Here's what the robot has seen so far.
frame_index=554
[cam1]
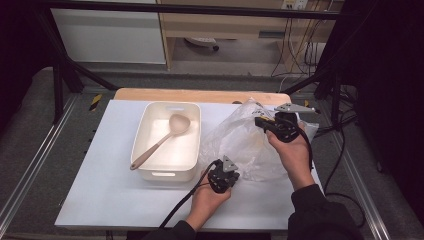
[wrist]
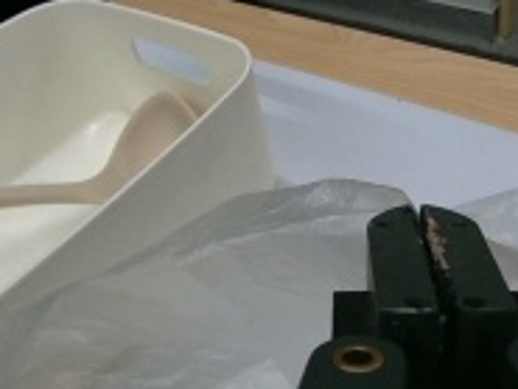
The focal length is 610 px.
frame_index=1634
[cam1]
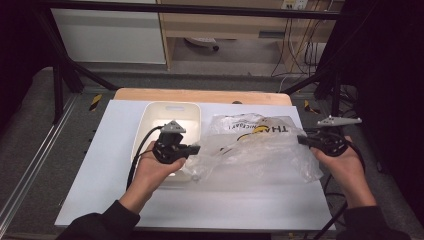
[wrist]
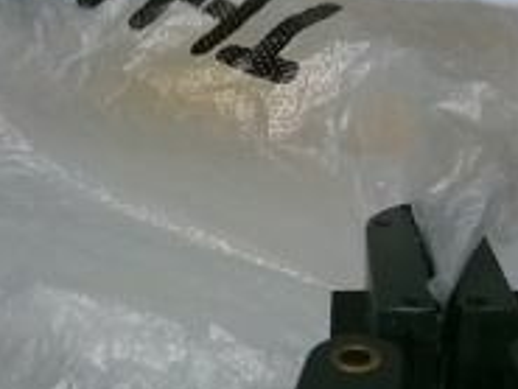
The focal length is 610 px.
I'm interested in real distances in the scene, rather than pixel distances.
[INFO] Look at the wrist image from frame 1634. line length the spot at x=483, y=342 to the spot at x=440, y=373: 9 mm.
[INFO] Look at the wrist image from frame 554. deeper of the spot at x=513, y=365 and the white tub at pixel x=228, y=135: The white tub at pixel x=228, y=135.
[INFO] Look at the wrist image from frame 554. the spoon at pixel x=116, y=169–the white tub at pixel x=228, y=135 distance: 118 mm.
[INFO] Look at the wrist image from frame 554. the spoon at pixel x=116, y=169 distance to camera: 407 mm.
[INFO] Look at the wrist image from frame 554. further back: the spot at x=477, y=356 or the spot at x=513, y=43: The spot at x=513, y=43.
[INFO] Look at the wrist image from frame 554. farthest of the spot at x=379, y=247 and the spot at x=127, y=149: The spot at x=127, y=149.
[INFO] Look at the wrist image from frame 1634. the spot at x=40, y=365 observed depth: 224 mm.
